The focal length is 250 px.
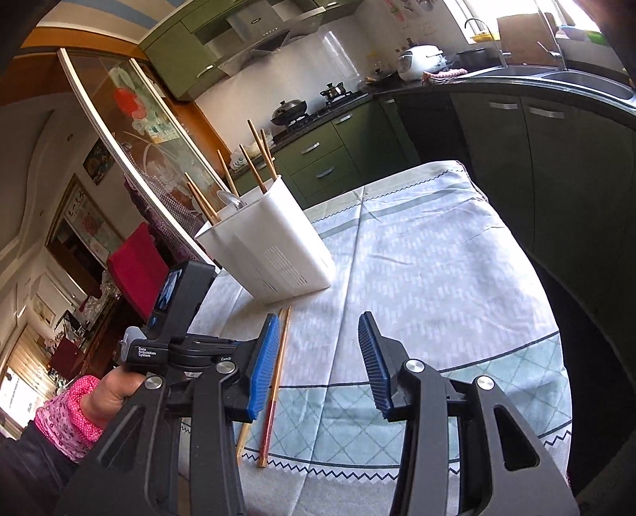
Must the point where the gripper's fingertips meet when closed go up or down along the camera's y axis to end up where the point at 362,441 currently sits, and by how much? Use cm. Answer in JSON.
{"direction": "down", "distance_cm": 11.7}

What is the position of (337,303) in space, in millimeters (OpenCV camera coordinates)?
(27, 53, 305)

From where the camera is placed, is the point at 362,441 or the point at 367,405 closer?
the point at 362,441

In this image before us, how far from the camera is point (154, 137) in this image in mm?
1020

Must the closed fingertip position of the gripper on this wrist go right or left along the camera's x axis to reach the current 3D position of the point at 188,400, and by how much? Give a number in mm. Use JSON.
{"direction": "left", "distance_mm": 44}

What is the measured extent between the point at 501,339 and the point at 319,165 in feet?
5.726

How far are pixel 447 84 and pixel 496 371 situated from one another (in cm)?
101.9

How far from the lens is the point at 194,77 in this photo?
130.4 centimetres

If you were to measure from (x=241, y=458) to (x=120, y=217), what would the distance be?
3.110 m

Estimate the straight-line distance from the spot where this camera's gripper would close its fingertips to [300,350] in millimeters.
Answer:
169

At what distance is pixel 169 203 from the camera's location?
96.8cm

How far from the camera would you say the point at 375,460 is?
146 millimetres

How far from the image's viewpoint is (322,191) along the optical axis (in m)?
1.835

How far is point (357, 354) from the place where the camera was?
237 mm

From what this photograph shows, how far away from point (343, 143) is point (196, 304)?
5.637 ft

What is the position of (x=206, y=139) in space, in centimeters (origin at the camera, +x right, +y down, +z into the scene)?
(-89.9, -101.2, 168.7)

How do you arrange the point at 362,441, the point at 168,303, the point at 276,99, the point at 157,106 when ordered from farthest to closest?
the point at 276,99, the point at 157,106, the point at 168,303, the point at 362,441

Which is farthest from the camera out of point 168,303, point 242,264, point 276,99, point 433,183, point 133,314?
point 276,99

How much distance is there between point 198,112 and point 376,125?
1564mm

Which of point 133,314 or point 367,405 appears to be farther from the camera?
point 133,314

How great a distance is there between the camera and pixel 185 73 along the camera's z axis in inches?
49.78

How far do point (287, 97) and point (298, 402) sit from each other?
2.284 m

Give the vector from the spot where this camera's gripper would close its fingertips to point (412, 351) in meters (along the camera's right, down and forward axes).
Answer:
(0.090, 0.048, 0.078)

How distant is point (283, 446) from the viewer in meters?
0.194

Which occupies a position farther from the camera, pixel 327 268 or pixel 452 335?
pixel 327 268

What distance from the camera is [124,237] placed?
2.338 metres

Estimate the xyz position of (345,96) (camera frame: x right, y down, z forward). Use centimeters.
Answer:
(23.9, -133.6, 164.0)
